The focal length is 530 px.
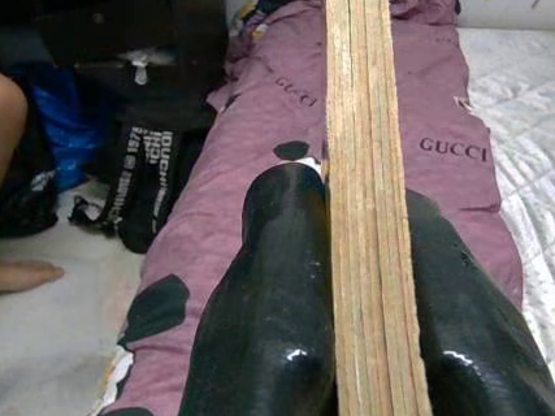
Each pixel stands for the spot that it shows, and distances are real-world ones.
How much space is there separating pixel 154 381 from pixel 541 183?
0.587 meters

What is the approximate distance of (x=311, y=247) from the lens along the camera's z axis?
0.070 meters

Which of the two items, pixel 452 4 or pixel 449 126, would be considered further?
pixel 452 4

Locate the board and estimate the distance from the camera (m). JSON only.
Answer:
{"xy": [364, 155], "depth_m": 0.070}

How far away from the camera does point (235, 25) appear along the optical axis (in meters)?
1.334

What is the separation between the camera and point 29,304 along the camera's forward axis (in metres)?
1.135

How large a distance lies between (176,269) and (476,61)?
0.841 meters

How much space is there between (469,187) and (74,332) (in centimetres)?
79.7

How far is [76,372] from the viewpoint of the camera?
100.4cm

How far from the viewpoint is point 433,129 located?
2.669 ft

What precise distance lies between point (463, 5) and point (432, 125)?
0.655 meters

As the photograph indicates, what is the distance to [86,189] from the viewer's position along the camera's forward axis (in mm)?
1400

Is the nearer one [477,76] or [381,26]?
[381,26]

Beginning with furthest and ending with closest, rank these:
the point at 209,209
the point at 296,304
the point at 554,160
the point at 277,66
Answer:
the point at 277,66 > the point at 554,160 > the point at 209,209 > the point at 296,304

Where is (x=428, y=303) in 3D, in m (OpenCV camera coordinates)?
(0.018, 0.012, 0.065)

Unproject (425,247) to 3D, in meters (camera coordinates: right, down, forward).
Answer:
(0.020, 0.005, 0.072)

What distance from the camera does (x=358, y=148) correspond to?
7.1cm

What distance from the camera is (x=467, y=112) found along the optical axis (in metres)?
0.855
